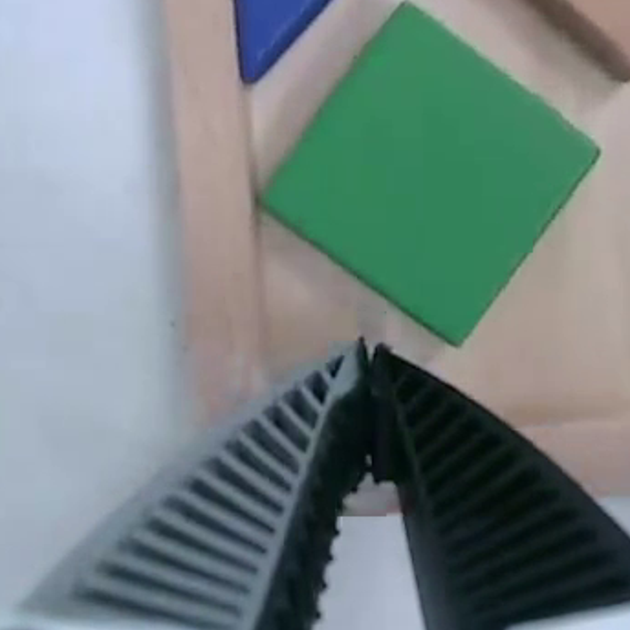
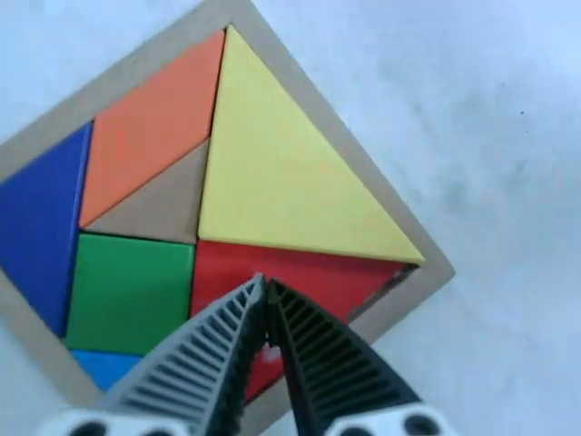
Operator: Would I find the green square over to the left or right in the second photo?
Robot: Left
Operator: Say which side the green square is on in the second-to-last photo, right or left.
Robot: Right
